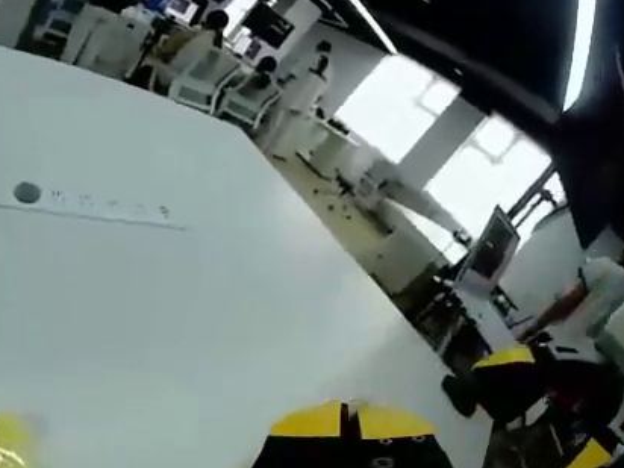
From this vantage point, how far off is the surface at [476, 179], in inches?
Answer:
Roughly 171.5in.
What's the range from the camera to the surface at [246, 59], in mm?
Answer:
Roughly 3212mm.
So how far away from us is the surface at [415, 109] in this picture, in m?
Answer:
Roughly 4.857m.
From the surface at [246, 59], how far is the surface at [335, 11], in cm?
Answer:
Roughly 313.5cm.
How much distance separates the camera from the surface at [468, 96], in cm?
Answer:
Roughly 442.4cm.
